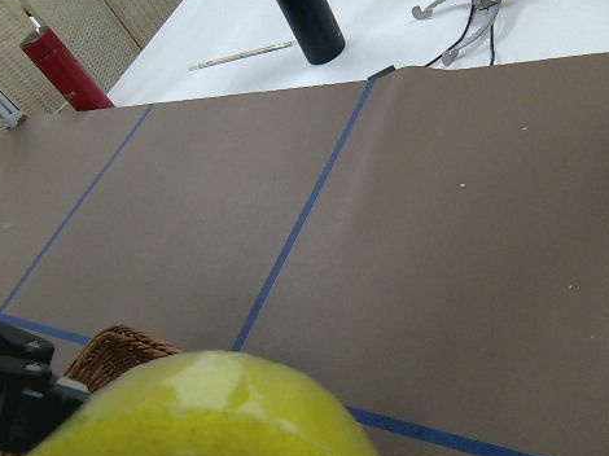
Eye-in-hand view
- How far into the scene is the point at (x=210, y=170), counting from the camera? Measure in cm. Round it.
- About 76 centimeters.
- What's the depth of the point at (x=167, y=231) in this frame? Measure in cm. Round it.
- About 71 centimeters.
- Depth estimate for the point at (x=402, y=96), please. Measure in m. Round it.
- About 0.67 meters.
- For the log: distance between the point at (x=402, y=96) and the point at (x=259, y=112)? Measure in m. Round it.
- About 0.21 meters.
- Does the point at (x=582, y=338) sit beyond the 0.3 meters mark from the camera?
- Yes.
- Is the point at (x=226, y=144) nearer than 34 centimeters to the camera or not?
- No.
